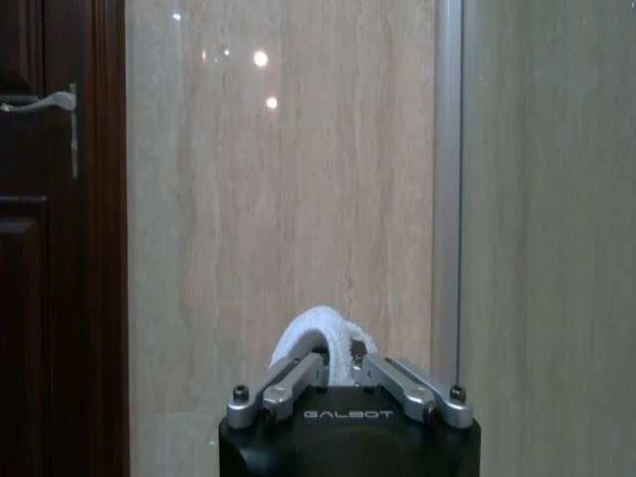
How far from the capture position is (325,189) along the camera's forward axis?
0.549m

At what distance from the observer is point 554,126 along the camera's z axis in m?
0.583

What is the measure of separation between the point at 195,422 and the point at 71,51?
1.841 ft

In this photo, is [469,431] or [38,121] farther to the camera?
[38,121]

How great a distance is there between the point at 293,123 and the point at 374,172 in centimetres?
15.0

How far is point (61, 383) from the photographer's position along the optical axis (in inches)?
24.07

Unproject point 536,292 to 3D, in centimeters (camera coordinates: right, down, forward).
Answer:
(38.8, 6.6, 58.3)

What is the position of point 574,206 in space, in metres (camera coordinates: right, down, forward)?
(0.464, -0.052, 0.590)

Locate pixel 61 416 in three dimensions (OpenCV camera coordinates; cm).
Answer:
(-49.9, 24.8, 61.3)

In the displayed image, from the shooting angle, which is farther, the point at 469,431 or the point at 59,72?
the point at 59,72

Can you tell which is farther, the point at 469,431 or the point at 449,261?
the point at 449,261

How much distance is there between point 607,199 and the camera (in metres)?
0.595

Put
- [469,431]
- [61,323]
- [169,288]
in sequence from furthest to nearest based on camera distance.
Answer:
[61,323] > [169,288] > [469,431]

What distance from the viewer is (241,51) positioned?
533 mm

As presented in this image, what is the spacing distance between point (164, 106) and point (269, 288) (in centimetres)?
27.9

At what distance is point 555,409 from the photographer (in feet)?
1.933

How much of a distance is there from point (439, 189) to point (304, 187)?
23.0 cm

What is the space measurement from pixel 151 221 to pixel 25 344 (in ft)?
1.115

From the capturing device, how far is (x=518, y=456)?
0.581 meters

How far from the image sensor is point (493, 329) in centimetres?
57.2

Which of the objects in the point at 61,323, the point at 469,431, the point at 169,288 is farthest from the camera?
the point at 61,323

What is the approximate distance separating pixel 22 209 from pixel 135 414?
36.9cm

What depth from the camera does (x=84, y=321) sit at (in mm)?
509
